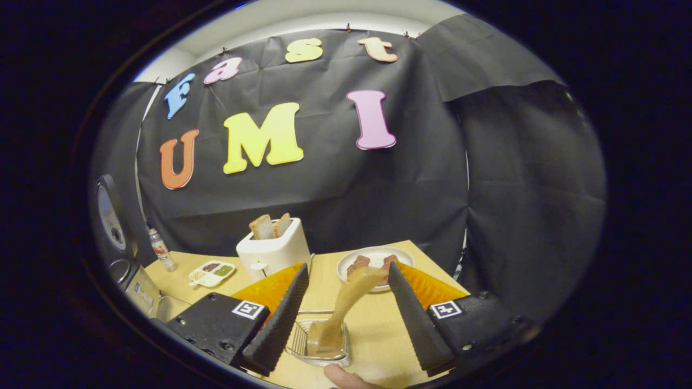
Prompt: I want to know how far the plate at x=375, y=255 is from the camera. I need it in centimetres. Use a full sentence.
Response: From the viewpoint of this photo, the plate at x=375, y=255 is 48.4cm away.

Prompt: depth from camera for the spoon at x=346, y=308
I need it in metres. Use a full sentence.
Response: The spoon at x=346, y=308 lies at roughly 0.150m from the camera.

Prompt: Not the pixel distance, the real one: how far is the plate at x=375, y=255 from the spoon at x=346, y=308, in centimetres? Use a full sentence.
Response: The Euclidean distance from the plate at x=375, y=255 to the spoon at x=346, y=308 measures 35.1cm.

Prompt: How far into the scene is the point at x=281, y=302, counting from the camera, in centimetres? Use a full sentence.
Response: From where the picture was taken, the point at x=281, y=302 is about 8.0cm away.

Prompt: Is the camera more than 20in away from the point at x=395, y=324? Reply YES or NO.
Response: NO

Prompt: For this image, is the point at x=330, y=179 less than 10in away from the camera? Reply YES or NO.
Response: NO

